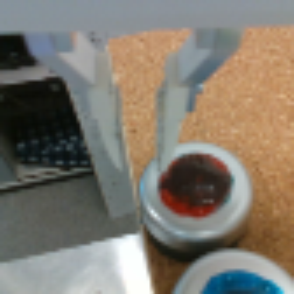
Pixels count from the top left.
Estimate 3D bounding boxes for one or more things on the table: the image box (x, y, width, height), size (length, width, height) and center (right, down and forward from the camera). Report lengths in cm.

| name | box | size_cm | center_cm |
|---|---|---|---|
| silver round tin | [140, 144, 112, 112] | [6.6, 6.1, 4.0] | [3.0, 3.6, 22.8] |

